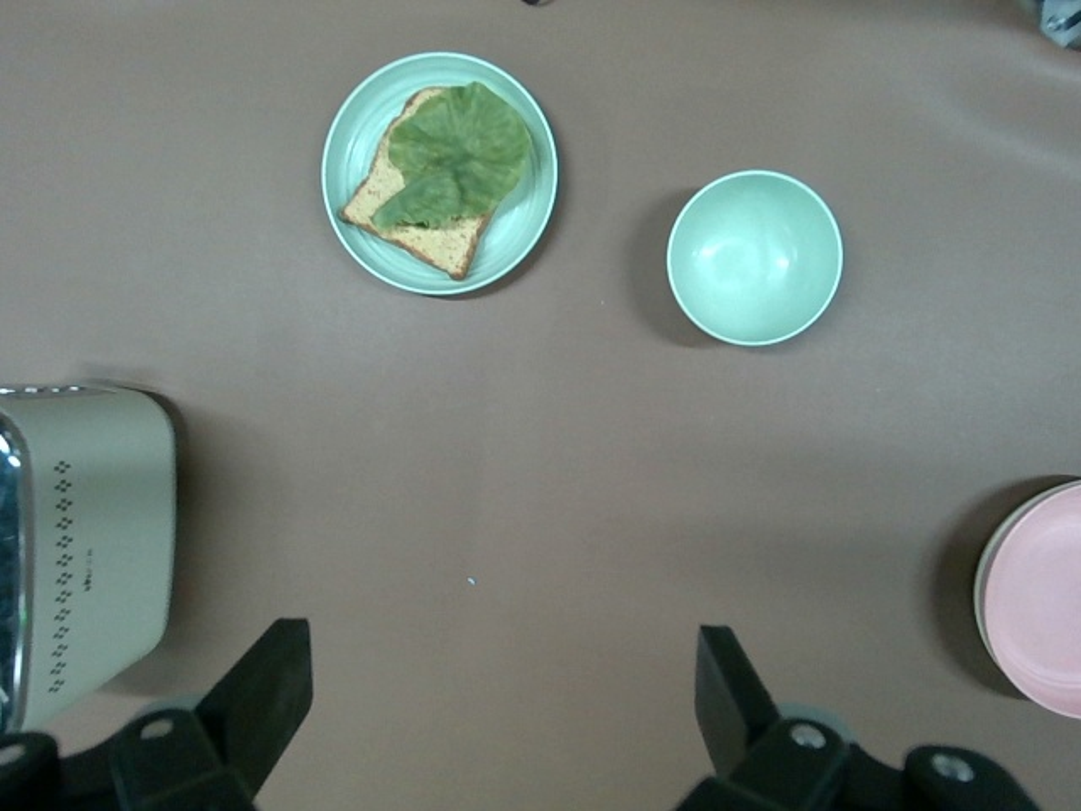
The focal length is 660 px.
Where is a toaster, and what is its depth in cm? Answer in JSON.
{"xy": [88, 451], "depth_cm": 47.7}
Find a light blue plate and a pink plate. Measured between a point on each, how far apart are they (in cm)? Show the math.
Light blue plate: pixel (524, 215), depth ≈ 55.3 cm
Pink plate: pixel (1031, 566), depth ≈ 54.4 cm
Offset across the image ≈ 51.8 cm
Depth offset = 55.3 − 54.4 = 0.9 cm
Distance = √(offset across the image² + depth offset²) = √(51.8² + 0.9²) = 51.8 cm
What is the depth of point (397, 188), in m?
0.543
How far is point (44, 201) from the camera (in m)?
0.583
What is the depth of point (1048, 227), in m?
0.543
